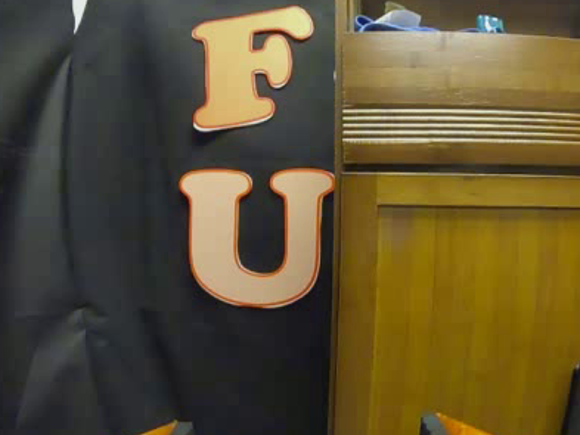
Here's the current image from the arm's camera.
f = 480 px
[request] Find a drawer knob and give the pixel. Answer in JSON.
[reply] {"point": null}
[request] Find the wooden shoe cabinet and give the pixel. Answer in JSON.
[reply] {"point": [546, 117]}
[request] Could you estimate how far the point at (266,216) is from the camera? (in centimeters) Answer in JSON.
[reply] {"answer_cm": 96.3}
